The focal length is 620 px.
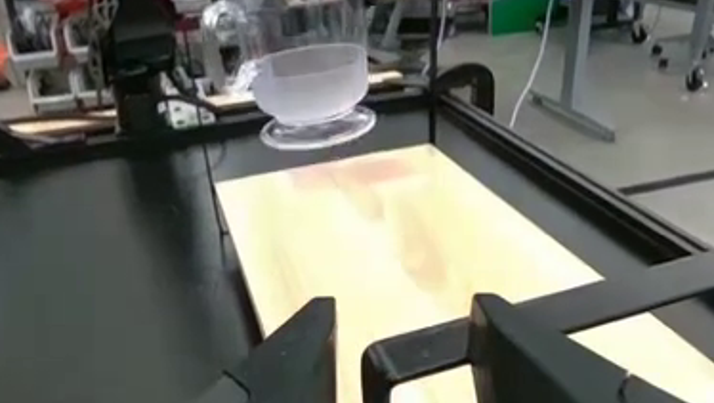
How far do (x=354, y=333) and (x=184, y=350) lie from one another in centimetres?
12.0

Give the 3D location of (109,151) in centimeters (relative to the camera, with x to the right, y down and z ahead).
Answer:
(-28.4, -5.7, 69.9)

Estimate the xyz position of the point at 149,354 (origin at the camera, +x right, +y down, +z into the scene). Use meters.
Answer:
(-0.132, 0.097, 0.386)

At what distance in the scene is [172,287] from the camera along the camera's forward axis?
454 millimetres

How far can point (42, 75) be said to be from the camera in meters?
2.121

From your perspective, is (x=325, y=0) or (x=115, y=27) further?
(x=115, y=27)

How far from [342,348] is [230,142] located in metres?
0.437

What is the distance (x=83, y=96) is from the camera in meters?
2.127

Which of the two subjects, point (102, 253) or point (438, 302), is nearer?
point (438, 302)

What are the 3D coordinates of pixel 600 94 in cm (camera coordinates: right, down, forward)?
(135.7, -59.7, 347.0)

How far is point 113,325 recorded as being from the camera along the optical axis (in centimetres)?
41.5

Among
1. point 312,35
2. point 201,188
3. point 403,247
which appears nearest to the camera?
point 312,35

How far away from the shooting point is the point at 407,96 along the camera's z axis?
0.800 metres

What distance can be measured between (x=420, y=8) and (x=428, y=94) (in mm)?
2860

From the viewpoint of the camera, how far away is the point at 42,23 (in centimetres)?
208.8

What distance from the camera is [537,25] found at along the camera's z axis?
4.272 meters

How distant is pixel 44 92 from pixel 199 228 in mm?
1914

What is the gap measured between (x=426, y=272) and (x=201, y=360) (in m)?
0.152

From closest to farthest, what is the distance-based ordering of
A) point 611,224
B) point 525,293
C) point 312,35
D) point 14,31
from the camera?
point 312,35 → point 525,293 → point 611,224 → point 14,31

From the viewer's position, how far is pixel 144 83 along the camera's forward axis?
2.282 feet

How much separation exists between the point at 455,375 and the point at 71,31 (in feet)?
7.151

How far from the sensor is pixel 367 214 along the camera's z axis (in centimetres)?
45.8

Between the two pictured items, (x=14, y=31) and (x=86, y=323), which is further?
(x=14, y=31)
